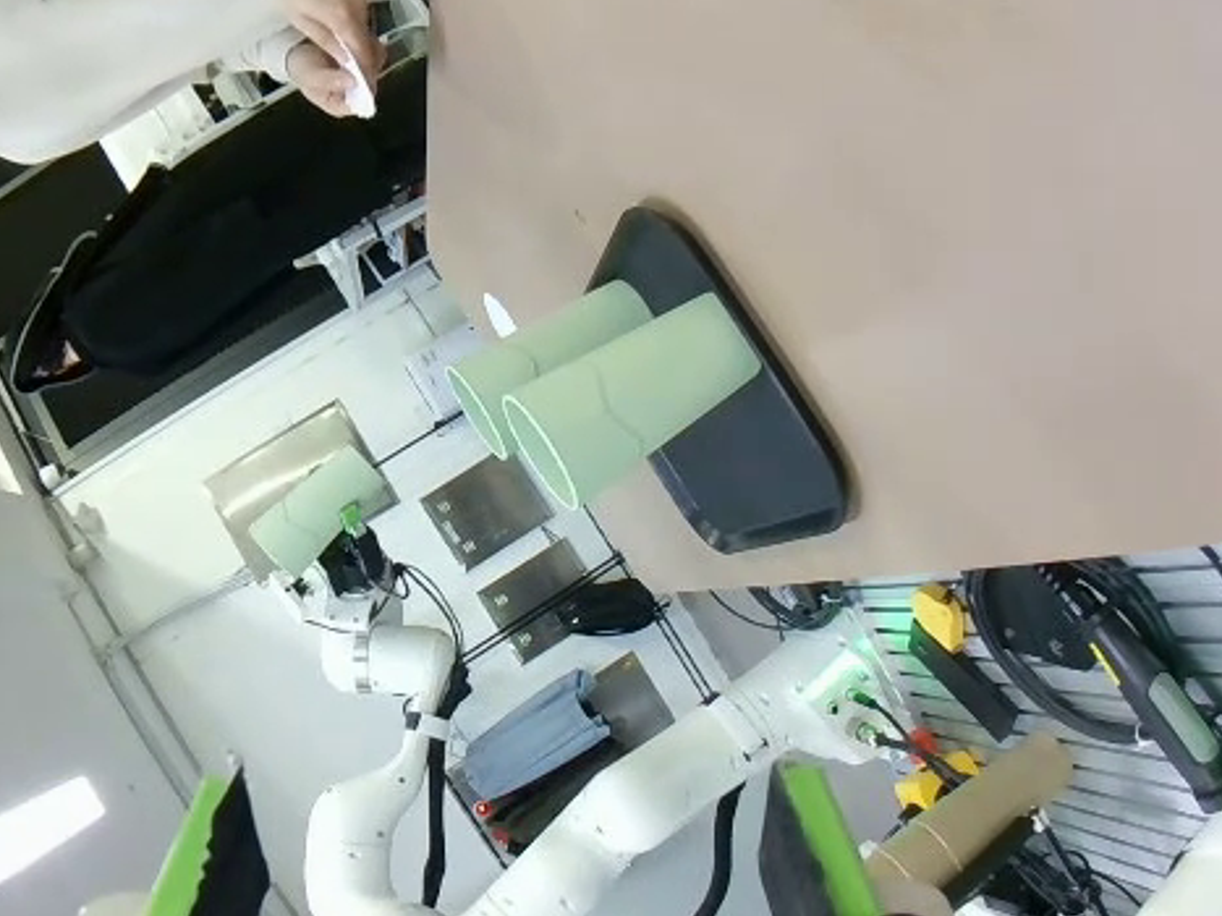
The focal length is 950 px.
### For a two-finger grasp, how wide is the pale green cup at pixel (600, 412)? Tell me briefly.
It's about 0.072 m across.

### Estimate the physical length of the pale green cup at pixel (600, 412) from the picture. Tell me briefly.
About 0.169 m.

